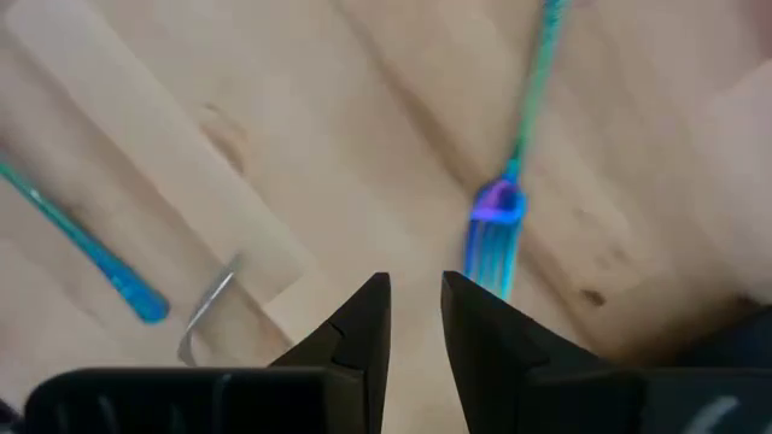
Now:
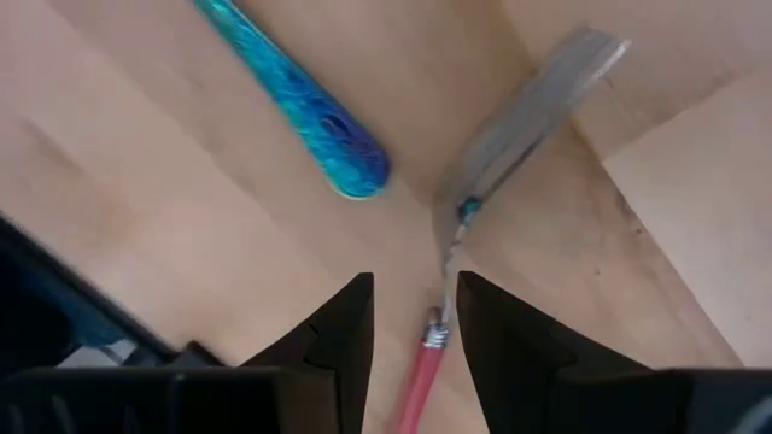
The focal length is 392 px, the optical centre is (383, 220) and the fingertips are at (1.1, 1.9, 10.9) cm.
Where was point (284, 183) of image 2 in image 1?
[113, 313]
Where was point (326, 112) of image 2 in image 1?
[133, 281]
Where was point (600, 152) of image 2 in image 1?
[259, 302]
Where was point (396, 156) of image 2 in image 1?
[171, 303]
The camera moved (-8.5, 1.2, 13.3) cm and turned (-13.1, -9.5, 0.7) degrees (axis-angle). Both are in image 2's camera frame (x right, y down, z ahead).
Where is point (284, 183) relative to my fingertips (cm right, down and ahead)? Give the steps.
Match in image 1: (113, 313)
Lens distortion: small
Without the rotation = (113, 313) rotated by (13.1, 9.5, -0.7) degrees = (206, 220)
Disparity in x = 206 − 284 = -78 px
Pixels from centre = 206 − 383 = -177 px
Depth = (focal length × move right − pixels from centre × move ahead) / disparity = (392 × (-8.5) − (-177) × 13.3) / (-78) = (-3332 − (-2354.1)) / (-78) = -977.9 / (-78) = 12.5 cm
Right of the camera = (x − centre x) × depth / focal length = (284 − 383) × 12.5 / 392 = -3.2 cm
Down from the camera = (y − centre y) × depth / focal length = (183 − 220) × 12.5 / 392 = -1.2 cm
Offset = (right, down, depth) − fingertips = (-3.2, -1.2, 12.5) − (1.1, 1.9, 10.9) = (-4.3, -3.1, 1.6) cm
If I closed now, would that point be between the fingertips? no
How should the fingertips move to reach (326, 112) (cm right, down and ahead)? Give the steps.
Match in image 1: (133, 281)
Lens distortion: small
Without the rotation = (133, 281) rotated by (13.1, 9.5, -0.7) degrees = (218, 192)
Disparity in x = 218 − 326 = -108 px
Pixels from centre = 218 − 383 = -165 px
Depth = (focal length × move right − pixels from centre × move ahead) / disparity = (392 × (-8.5) − (-165) × 13.3) / (-108) = (-3332 − (-2194.5)) / (-108) = -1137.5 / (-108) = 10.5 cm
Right of the camera = (x − centre x) × depth / focal length = (326 − 383) × 10.5 / 392 = -1.5 cm
Down from the camera = (y − centre y) × depth / focal length = (112 − 220) × 10.5 / 392 = -2.9 cm
Offset = (right, down, depth) − fingertips = (-1.5, -2.9, 10.5) − (1.1, 1.9, 10.9) = (-2.6, -4.8, -0.4) cm
If I closed now, would that point be between the fingertips? no
